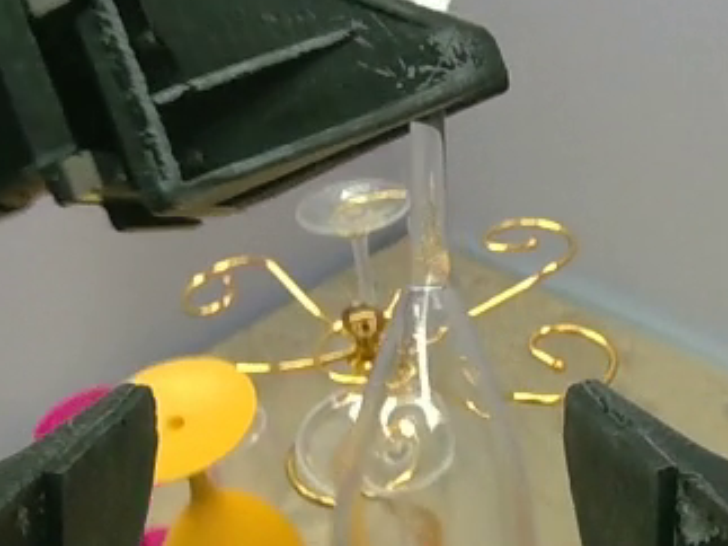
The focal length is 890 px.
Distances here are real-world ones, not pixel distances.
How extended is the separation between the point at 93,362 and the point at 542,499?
0.508 meters

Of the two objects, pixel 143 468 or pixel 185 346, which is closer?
pixel 143 468

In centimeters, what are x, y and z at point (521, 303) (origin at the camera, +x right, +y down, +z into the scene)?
(17.8, 3.5, 100.2)

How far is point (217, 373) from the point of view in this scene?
0.412 meters

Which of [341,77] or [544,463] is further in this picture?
[544,463]

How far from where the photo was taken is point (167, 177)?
0.658 feet

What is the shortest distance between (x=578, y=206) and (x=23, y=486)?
0.912 metres

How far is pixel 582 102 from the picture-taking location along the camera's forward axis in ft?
2.923

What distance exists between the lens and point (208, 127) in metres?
0.209

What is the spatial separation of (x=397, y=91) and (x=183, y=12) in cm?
5.4

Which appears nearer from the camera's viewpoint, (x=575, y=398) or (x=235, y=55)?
(x=575, y=398)

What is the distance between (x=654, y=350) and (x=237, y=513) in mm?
595

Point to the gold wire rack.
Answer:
(364, 330)

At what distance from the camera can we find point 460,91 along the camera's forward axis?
20.4cm

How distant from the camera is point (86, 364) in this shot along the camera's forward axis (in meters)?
0.965

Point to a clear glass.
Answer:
[357, 210]

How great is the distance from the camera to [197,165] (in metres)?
0.207

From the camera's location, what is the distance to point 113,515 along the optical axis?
0.121 m

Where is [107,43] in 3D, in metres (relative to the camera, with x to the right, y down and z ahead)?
(-0.058, -0.052, 0.201)
